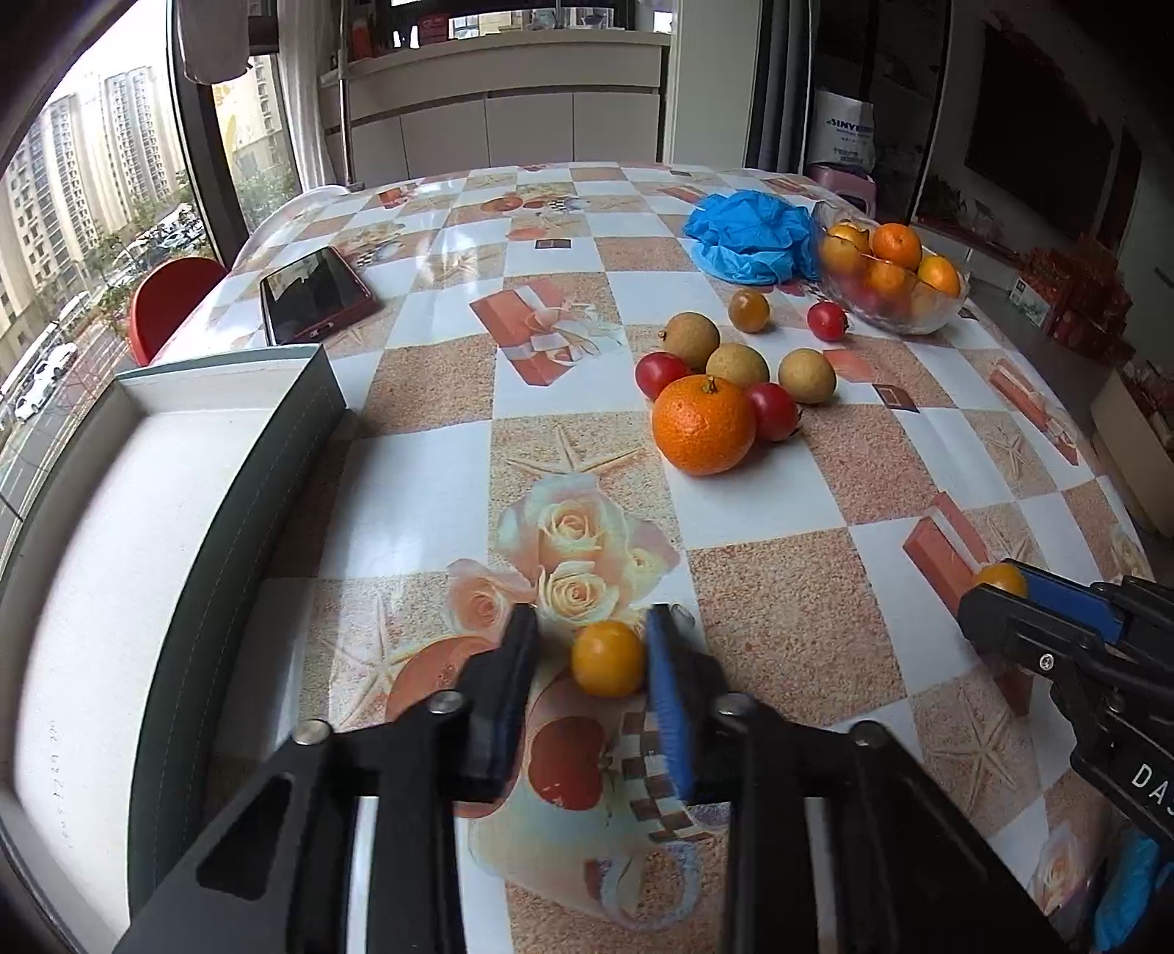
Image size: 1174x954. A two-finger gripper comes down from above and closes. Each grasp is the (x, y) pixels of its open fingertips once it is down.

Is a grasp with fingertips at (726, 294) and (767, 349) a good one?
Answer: Yes

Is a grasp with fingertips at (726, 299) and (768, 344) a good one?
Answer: Yes

